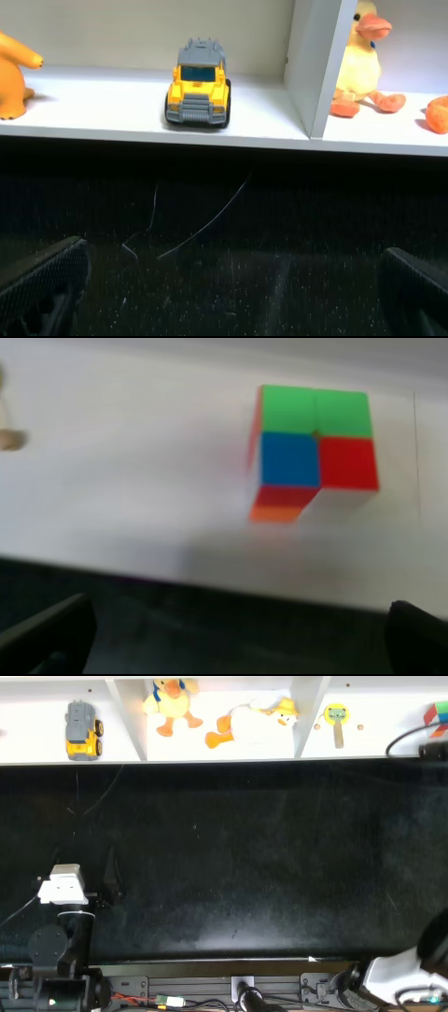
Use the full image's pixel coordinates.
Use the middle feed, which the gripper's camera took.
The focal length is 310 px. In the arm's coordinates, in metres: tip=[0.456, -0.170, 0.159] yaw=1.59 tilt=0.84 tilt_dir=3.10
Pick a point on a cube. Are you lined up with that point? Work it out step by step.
Cube: pixel (311, 449)
Going straight down, the gripper lands at: (227, 610)
Error right in the picture ≈ 0.028 m
Error up in the picture ≈ 0.063 m
Picture right, in the arm's axes = (cos(yaw), sin(yaw)) = (cos(1.59), sin(1.59)) = (-0.019, 1.000)
Picture up, in the arm's axes = (-sin(yaw), cos(yaw)) = (-1.000, -0.019)
Move = error right × picture right + error up × picture up = 0.028 × (-0.019, 1.000) + 0.063 × (-1.000, -0.019) = (-0.064, 0.027) m
Target = tip + move = (0.456, -0.170) + (-0.064, 0.027) = (0.392, -0.143) m
Length of the move = √((-0.064)² + 0.027²) = 0.069 m
Lined up (within 0.02 m)? 0.069 ≥ 0.02, so no
